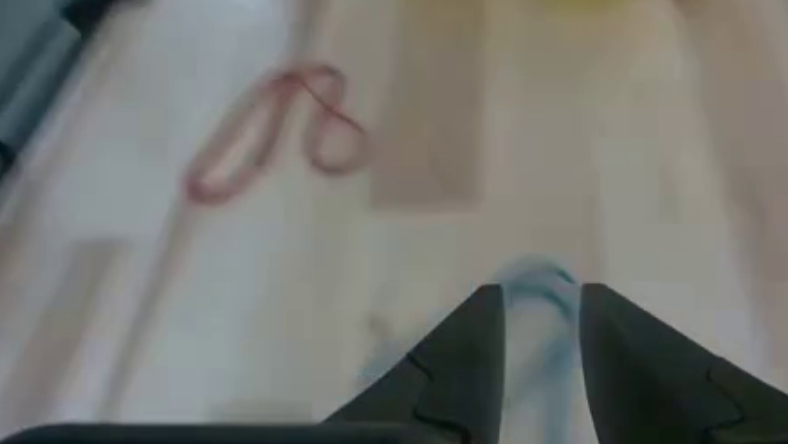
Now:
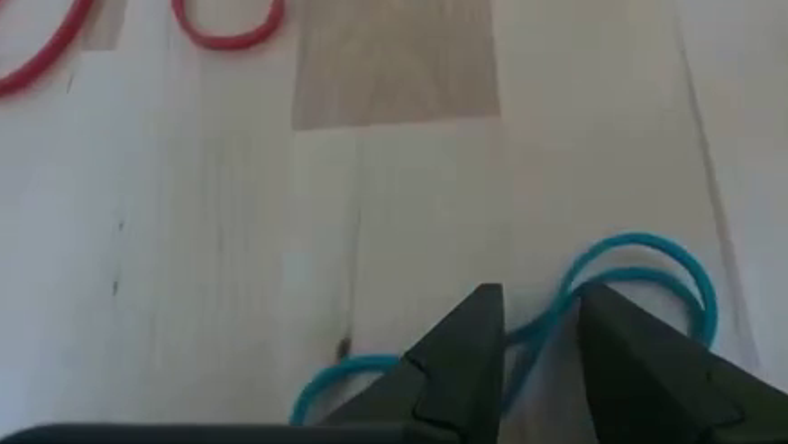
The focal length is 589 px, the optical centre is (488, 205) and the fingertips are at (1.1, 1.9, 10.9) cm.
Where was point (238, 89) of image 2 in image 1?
[339, 194]
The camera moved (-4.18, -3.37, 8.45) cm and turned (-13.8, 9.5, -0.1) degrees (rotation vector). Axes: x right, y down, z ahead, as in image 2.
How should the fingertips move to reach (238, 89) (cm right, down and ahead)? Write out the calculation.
Match in image 1: (339, 194)
Lens distortion: small
Without the rotation = (339, 194) rotated by (13.8, -9.5, 0.1) degrees = (222, 43)
Shift in y = 43 - 89 = -46 px
Pixels from centre = 43 - 205 = -162 px
Depth = (focal length × move down - pixels from centre × move ahead) / shift = (589 × (-3.37) - (-162) × 8.45) / (-46) = (-1984.93 - (-1368.9)) / (-46) = -616.03 / (-46) = 13.4 cm
Right of the camera = (x - centre x) × depth / focal length = (238 - 488) × 13.4 / 589 = -5.7 cm
Down from the camera = (y - centre y) × depth / focal length = (89 - 205) × 13.4 / 589 = -2.6 cm
Offset = (right, down, depth) - fingertips = (-5.7, -2.6, 13.4) - (1.1, 1.9, 10.9) = (-6.8, -4.5, 2.5) cm
Between the fingers? no
